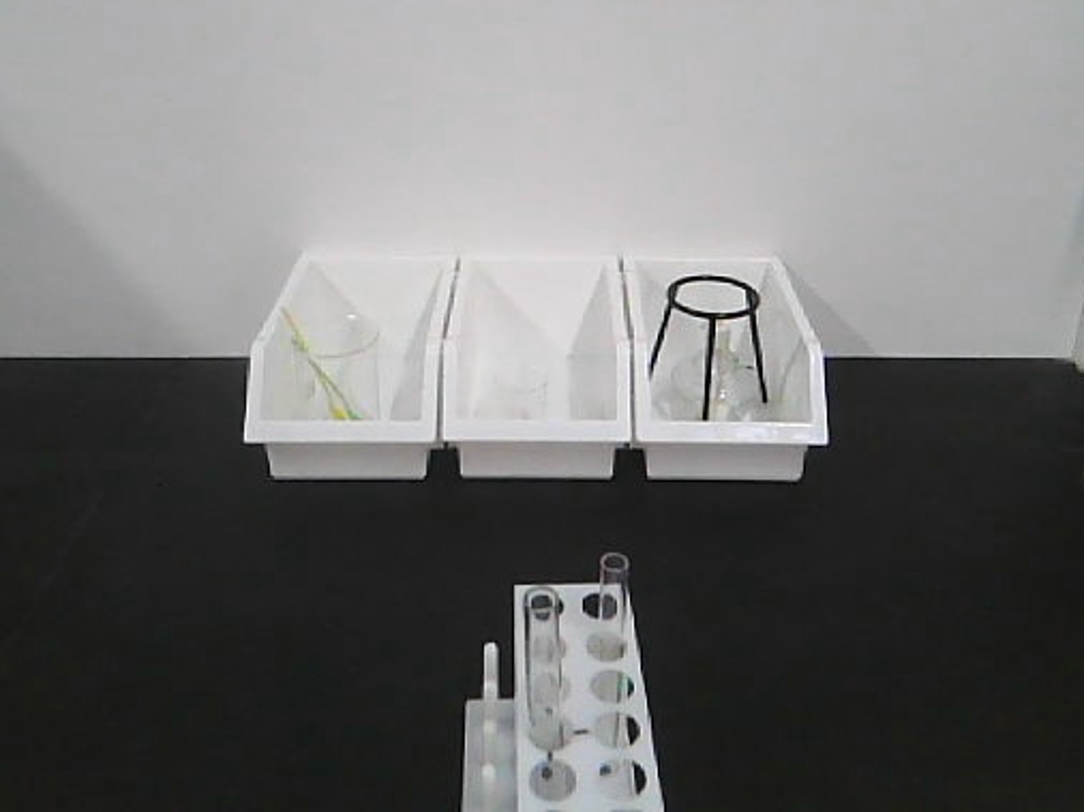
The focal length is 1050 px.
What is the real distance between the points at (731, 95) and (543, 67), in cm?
17.6
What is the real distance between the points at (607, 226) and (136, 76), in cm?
46.5
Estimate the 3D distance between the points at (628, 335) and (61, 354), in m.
0.61
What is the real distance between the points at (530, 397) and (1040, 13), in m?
0.58
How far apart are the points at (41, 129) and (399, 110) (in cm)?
34.3
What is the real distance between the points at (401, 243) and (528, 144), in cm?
16.0
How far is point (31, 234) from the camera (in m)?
1.05
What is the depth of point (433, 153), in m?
1.00
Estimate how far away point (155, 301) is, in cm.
106.8
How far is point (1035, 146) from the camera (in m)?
1.00
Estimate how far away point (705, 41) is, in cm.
95.9
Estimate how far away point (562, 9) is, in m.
0.95
